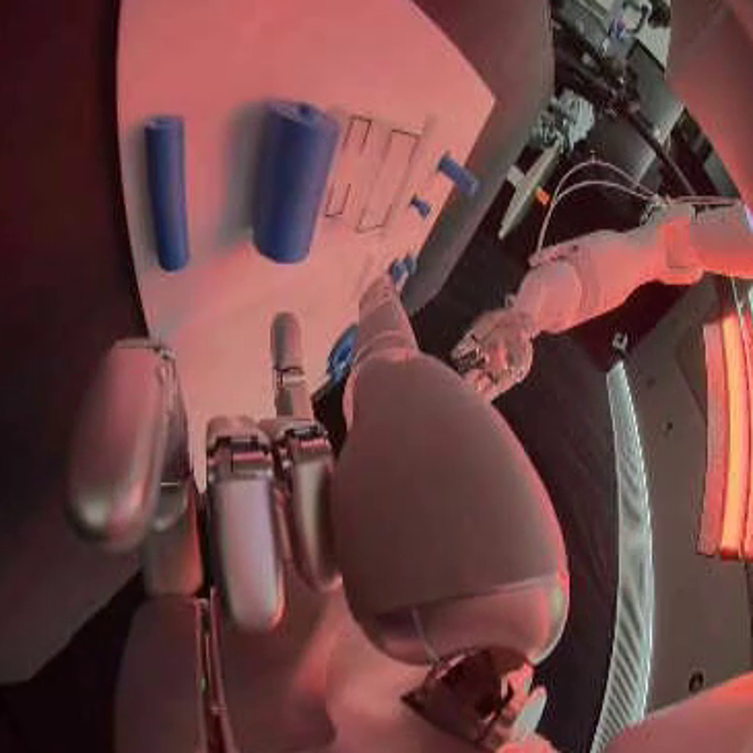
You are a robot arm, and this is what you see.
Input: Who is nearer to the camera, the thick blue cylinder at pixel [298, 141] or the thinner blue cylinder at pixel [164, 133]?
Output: The thinner blue cylinder.
